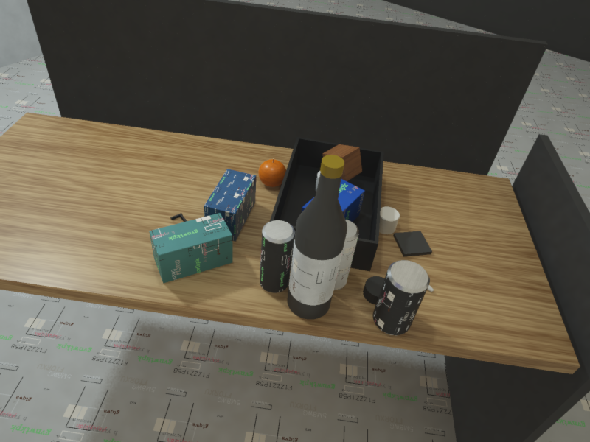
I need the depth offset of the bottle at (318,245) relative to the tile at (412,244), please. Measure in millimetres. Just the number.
-266
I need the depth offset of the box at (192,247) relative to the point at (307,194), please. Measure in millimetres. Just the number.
-238
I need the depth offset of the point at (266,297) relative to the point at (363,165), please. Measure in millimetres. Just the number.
-261
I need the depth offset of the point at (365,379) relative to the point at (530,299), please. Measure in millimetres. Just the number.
548
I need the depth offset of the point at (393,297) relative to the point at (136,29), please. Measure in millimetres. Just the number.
-431
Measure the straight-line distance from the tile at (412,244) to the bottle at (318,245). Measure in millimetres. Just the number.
335
